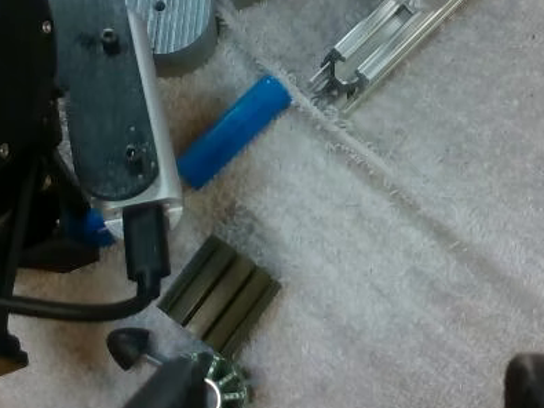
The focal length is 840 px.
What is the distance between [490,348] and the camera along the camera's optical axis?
15.20 inches

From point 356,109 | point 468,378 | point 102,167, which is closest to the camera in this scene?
point 102,167

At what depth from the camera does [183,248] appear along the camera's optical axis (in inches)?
15.72

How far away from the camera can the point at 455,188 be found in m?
0.403

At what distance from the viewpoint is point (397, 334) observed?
0.388 meters

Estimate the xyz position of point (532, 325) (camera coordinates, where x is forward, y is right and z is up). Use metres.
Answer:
(0.388, 0.121, -0.057)

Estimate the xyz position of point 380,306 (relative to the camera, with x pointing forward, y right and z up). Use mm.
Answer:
(391, 51, -48)

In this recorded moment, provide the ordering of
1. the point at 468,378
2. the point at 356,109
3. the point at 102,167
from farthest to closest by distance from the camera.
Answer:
the point at 356,109 > the point at 468,378 > the point at 102,167

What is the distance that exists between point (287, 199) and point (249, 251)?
31 mm

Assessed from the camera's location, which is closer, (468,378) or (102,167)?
(102,167)

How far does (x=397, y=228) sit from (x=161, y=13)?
0.151m

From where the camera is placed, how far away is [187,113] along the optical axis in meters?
0.413

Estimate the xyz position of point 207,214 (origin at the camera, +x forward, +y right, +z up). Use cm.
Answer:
(40.2, -3.1, -0.5)

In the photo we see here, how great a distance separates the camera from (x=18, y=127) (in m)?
0.247

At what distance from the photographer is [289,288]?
0.394 m

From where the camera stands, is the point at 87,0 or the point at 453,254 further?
the point at 453,254

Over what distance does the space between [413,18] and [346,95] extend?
4.9cm

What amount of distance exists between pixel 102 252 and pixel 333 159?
118 millimetres

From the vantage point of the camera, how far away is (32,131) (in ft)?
0.837

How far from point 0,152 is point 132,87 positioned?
0.212ft

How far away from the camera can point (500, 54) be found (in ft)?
1.369

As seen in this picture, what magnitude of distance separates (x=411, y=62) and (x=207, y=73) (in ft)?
0.336

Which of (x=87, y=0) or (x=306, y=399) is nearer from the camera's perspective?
(x=87, y=0)
